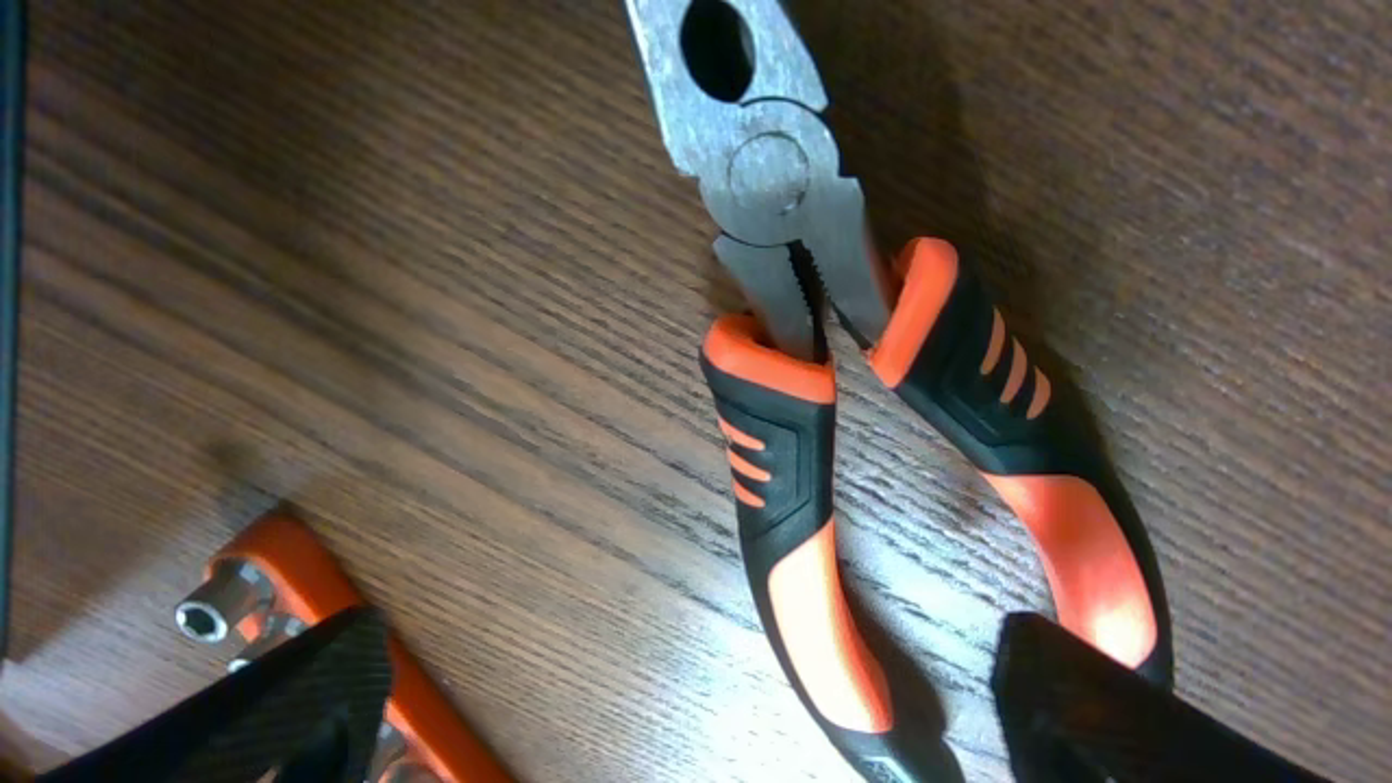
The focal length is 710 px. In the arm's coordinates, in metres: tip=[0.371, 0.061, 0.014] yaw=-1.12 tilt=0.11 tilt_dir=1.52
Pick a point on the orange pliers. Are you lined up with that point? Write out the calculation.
Orange pliers: pixel (781, 455)
Spot straight below the gripper: (704, 544)
Offset right in the picture ≈ 0.010 m
Offset up in the picture ≈ 0.026 m
Picture right, in the arm's axes = (cos(yaw), sin(yaw)) = (cos(-1.12), sin(-1.12)) = (0.436, -0.900)
Picture up, in the arm's axes = (-sin(yaw), cos(yaw)) = (0.900, 0.436)
Move = offset right * picture right + offset up * picture up = 0.010 * (0.436, -0.900) + 0.026 * (0.900, 0.436) = (0.028, 0.002) m
Goal = tip + move = (0.371, 0.061) + (0.028, 0.002) = (0.399, 0.063) m
Length of the move = sqrt(0.028^2 + 0.002^2) = 0.028 m
Lined up (within 0.02 m)? 0.028 >= 0.02, so no
